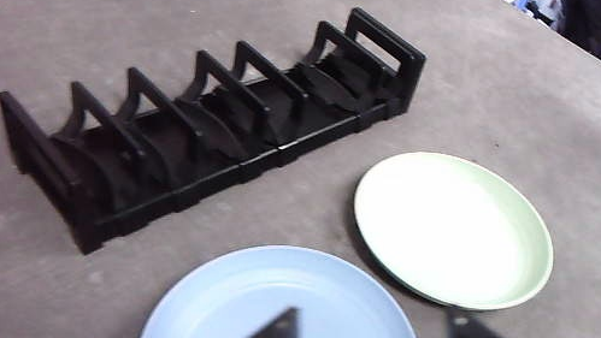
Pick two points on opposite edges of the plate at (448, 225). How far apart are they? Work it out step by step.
Real size ≈ 20.2 cm
Opposite edges: (359, 184), (547, 278)
Size in the image = √((547 − 359)² + (278 − 184)²) = 210 px
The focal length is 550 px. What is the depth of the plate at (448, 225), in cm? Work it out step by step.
Depth = focal length × real size ÷ size in the image = 550 × 20.2 ÷ 210 = 52.9 cm
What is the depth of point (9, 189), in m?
0.454
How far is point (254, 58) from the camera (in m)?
0.548
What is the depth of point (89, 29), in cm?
62.8
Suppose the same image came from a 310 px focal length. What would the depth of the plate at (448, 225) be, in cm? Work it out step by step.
Depth = focal length × real size ÷ size in the image = 310 × 20.2 ÷ 210 = 29.8 cm
